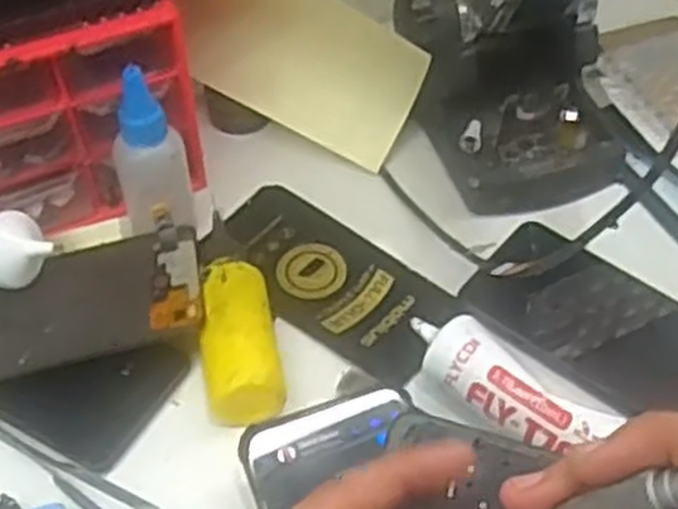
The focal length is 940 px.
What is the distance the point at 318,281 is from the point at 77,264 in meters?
0.123

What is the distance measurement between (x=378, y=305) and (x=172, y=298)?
107 millimetres

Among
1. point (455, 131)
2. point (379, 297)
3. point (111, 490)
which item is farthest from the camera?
point (455, 131)

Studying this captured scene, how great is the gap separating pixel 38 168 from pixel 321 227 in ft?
0.500

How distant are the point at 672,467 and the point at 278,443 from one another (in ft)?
0.630

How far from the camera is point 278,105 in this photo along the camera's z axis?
0.565 m

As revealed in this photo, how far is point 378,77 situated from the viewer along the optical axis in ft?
1.733

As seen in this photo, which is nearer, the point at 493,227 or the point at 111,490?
the point at 111,490

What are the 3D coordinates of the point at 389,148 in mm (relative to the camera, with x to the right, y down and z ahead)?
(30, -62, 549)

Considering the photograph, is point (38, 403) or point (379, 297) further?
point (379, 297)

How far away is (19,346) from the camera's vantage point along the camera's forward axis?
45.0 cm

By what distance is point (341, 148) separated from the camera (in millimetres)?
560

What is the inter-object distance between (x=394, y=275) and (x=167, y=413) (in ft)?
0.458

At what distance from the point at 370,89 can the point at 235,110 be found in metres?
0.089

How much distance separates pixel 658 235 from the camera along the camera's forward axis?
519 mm

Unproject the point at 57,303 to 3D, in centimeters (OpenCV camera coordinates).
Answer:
(-13.6, 2.4, 46.0)

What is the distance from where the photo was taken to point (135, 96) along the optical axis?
45.0cm

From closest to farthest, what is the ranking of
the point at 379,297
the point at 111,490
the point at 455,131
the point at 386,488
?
the point at 386,488 → the point at 111,490 → the point at 379,297 → the point at 455,131

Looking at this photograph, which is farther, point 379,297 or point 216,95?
point 216,95

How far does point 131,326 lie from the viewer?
458 millimetres

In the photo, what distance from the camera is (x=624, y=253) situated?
512 millimetres

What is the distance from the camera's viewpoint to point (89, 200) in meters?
0.525

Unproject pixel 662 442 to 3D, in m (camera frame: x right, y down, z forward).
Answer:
(0.085, 0.050, 0.243)
